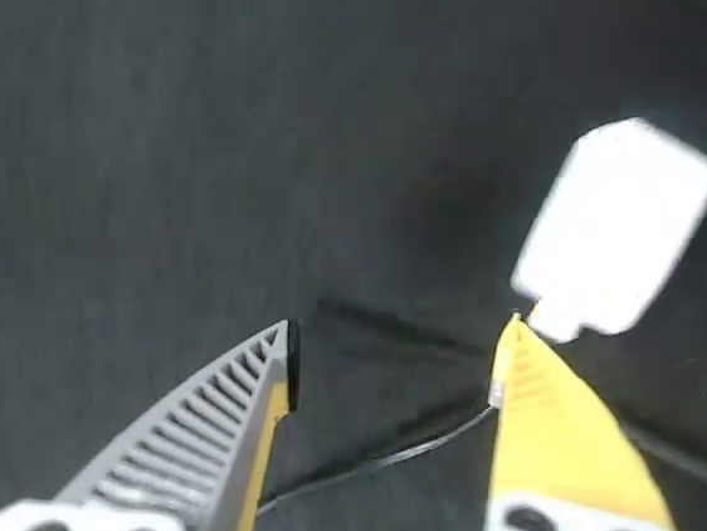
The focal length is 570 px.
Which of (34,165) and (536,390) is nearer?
(536,390)

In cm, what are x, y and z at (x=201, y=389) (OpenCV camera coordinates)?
(-2.8, 2.3, 10.4)

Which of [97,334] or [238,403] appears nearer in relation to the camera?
[238,403]

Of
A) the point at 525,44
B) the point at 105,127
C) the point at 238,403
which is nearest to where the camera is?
the point at 238,403

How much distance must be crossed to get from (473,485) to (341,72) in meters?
0.132

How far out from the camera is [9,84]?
19.3cm

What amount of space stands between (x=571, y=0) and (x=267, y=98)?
3.66 inches

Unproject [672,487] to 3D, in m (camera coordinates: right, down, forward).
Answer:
(0.090, 0.063, 0.169)

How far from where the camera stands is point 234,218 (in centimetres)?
18.3

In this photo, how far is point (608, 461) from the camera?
0.089 meters

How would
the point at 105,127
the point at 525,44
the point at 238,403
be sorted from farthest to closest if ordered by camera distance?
the point at 105,127 > the point at 525,44 > the point at 238,403

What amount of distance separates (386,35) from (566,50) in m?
0.052

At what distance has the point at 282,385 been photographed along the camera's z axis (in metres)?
0.117

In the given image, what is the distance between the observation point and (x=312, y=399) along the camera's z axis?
0.601ft

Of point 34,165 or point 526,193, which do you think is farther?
point 34,165

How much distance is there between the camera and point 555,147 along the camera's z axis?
16.8cm

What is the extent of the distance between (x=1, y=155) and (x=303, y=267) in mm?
116

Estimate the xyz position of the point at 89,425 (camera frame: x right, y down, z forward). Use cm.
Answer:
(-9.2, 5.6, 19.7)

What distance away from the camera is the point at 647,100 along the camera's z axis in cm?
16.3

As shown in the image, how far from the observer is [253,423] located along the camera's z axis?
10.0 cm

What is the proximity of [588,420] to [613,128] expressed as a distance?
0.095m

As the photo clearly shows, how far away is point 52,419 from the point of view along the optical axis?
199mm
